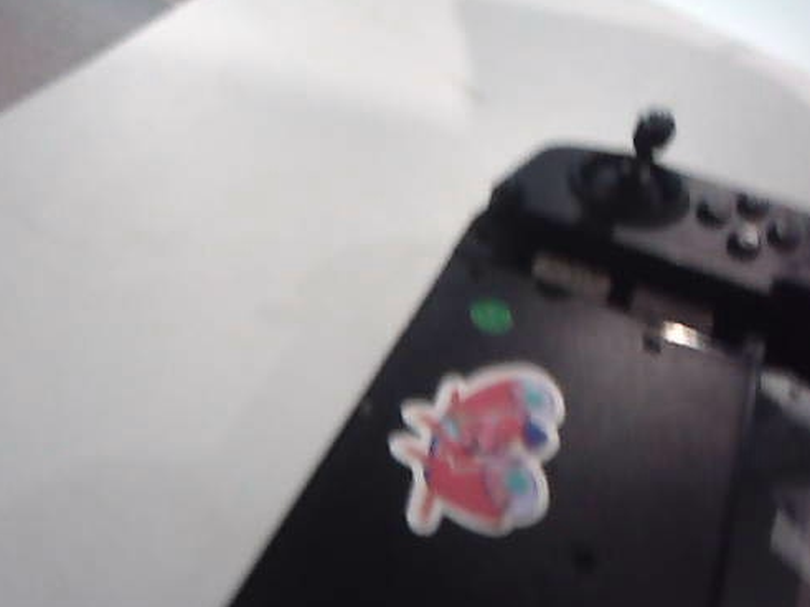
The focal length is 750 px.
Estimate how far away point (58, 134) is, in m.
0.237
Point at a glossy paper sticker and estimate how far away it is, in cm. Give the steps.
Location: (477, 444)
Edge pixels: (391, 449), (556, 449)
Apparent size = 556 - 391 = 165 px
Real size ≈ 3.7 cm
Distance = focal length * real size / apparent size = 750 * 3.7 / 165 = 16.8 cm
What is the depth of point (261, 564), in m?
0.141
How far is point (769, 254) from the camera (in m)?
0.191
